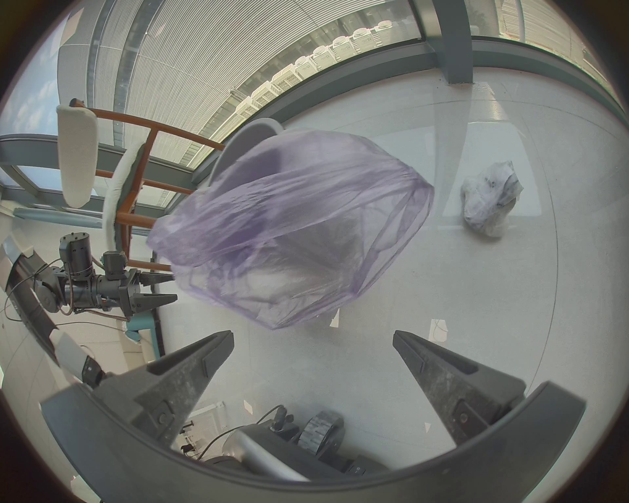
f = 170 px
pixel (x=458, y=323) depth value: 22.5 cm
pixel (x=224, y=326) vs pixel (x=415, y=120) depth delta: 39.5 cm
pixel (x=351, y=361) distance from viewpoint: 33.2 cm
